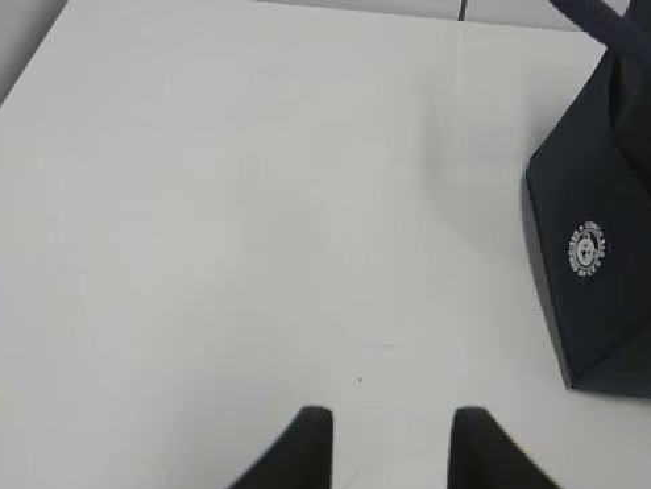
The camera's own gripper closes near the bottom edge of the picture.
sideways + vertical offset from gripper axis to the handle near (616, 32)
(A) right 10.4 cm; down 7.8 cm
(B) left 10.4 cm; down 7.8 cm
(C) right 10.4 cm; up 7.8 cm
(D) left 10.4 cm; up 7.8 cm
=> C
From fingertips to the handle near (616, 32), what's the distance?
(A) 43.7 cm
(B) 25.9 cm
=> B
